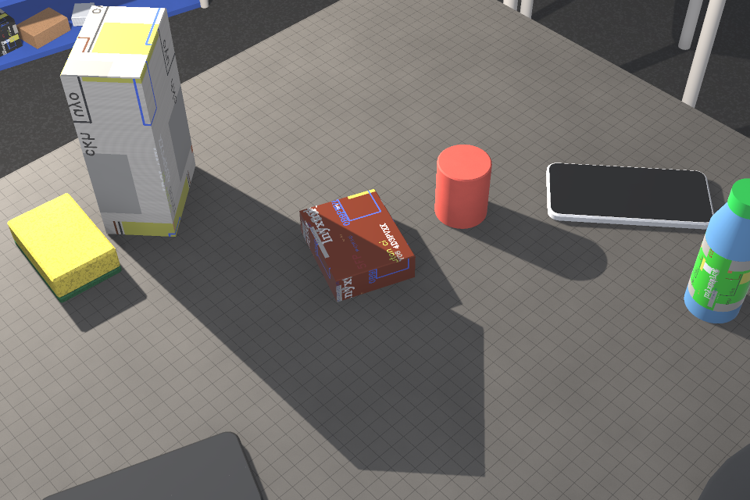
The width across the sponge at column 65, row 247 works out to 0.061 m.
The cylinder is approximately 0.045 m in width.
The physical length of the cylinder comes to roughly 0.073 m.
